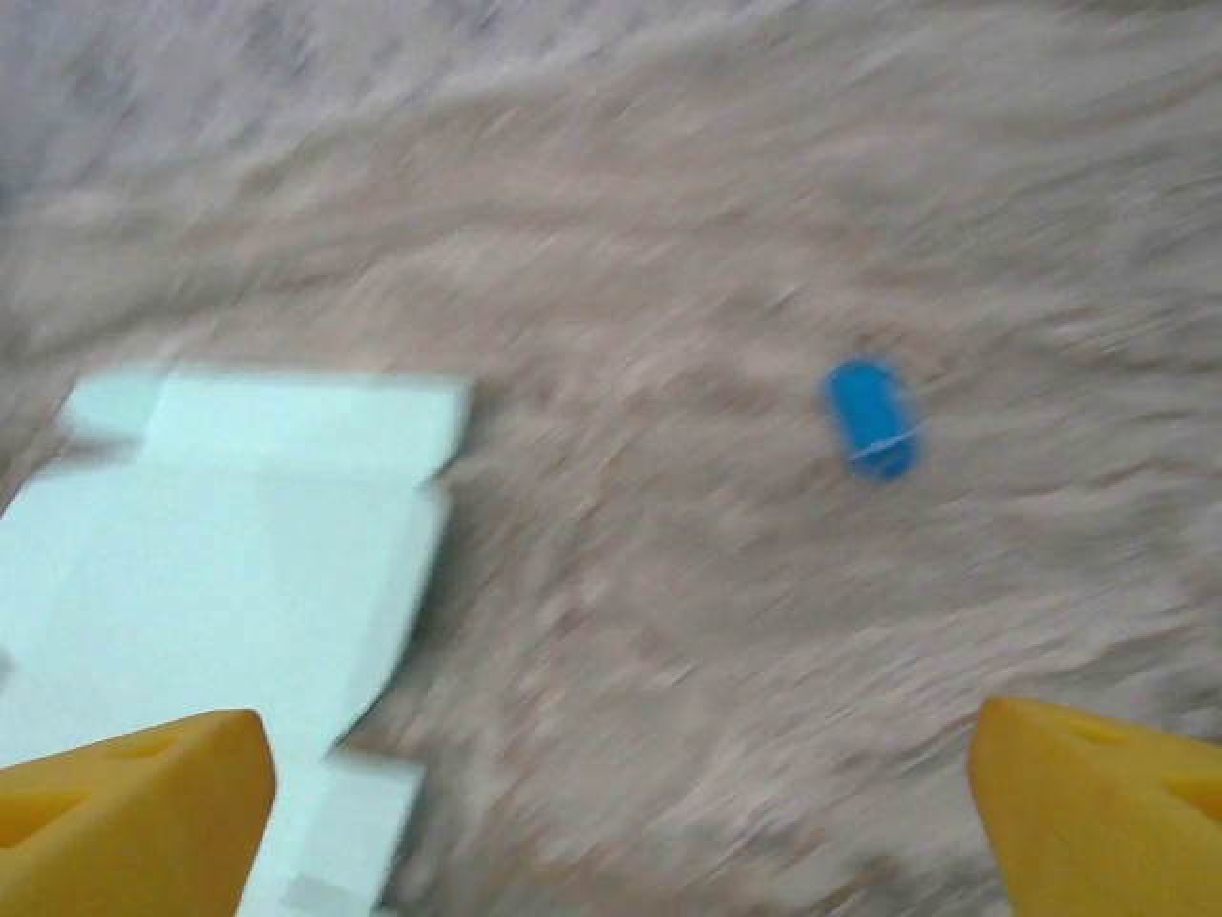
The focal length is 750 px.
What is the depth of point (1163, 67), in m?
0.315
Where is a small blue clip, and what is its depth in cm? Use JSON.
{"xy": [867, 400], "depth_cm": 25.8}
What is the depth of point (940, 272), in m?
0.286
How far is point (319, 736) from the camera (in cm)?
24.6
